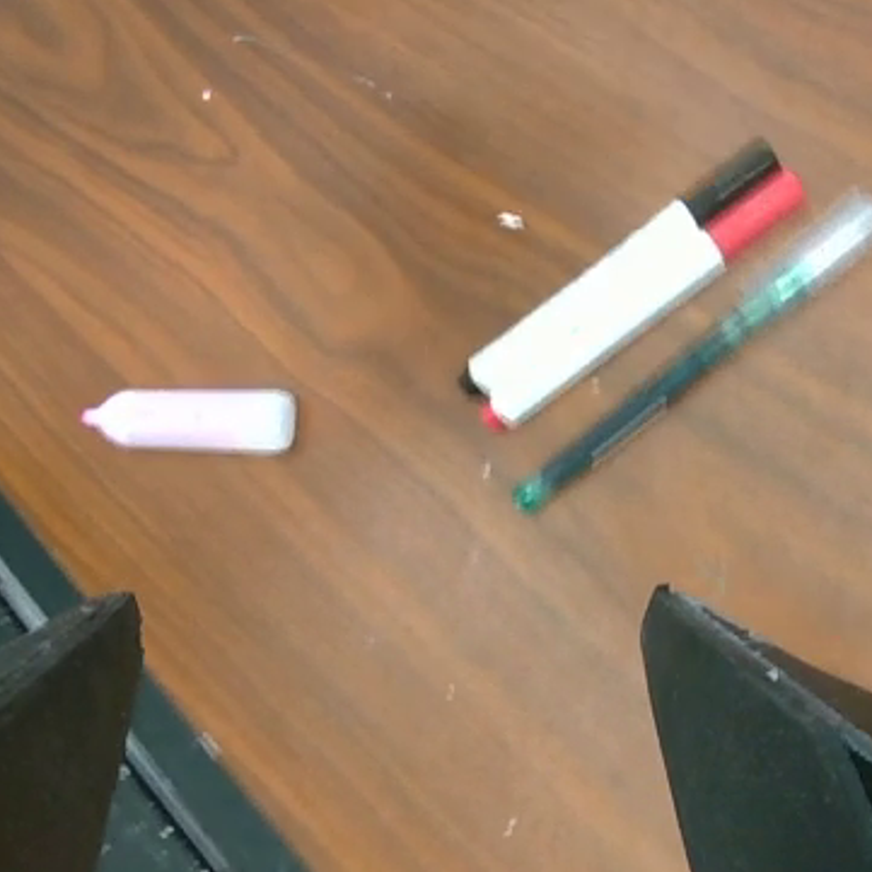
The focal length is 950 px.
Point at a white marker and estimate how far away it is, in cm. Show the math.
Pixel: (187, 419)
Edges: (189, 390), (189, 450)
Apparent size = 450 - 390 = 60 px
Actual size ~ 2.4 cm
Distance from the camera = focal length * actual size / apparent size = 950 * 2.4 / 60 = 38.0 cm
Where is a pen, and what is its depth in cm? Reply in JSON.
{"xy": [824, 252], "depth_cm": 28.5}
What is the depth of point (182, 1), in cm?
40.5
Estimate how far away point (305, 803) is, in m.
0.355
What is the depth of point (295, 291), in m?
0.370
